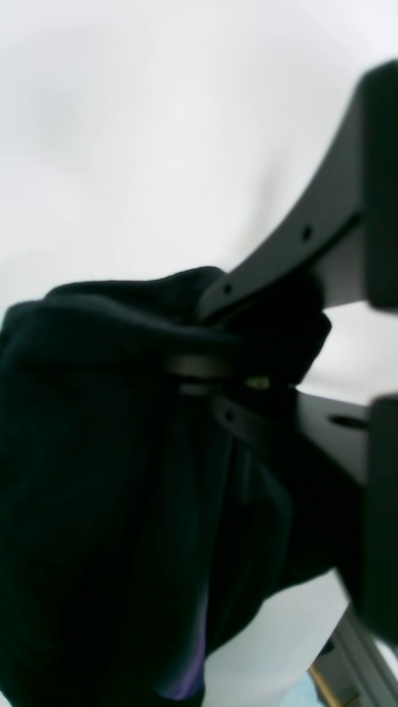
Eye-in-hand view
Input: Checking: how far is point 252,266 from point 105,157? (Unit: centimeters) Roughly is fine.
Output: 15 cm
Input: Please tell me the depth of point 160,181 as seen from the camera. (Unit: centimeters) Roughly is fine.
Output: 18 cm
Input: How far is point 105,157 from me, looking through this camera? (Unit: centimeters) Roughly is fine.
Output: 17 cm
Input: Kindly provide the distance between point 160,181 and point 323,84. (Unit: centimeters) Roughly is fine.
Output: 12 cm
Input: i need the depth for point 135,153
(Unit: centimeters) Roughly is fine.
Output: 18 cm
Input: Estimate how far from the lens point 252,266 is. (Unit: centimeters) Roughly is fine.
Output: 8 cm
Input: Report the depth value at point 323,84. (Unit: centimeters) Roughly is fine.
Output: 18 cm
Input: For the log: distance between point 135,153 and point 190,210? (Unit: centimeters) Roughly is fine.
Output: 4 cm
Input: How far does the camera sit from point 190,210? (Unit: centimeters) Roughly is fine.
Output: 19 cm
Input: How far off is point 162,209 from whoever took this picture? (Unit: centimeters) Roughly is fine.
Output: 19 cm
